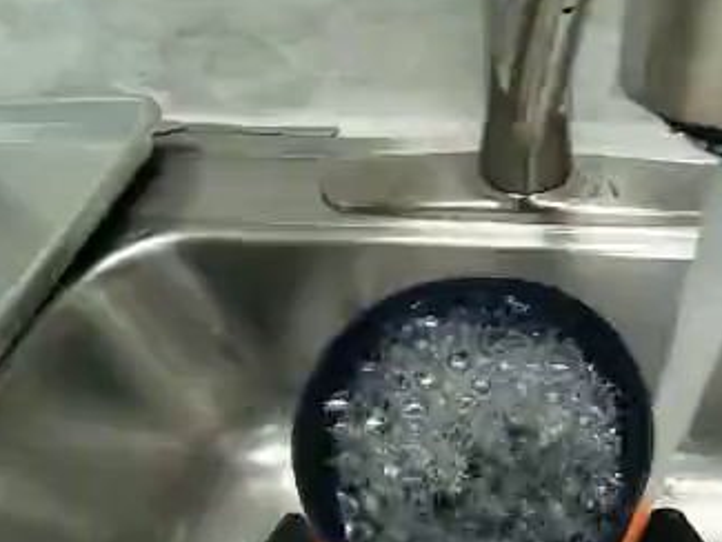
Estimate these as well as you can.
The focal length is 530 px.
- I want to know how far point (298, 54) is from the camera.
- ~41.3 cm.
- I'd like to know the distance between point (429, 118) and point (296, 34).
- ~9.9 cm.
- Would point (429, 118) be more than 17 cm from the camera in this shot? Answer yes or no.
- Yes.
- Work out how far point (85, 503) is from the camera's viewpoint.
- ~32.6 cm.
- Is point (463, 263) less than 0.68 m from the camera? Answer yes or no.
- Yes.
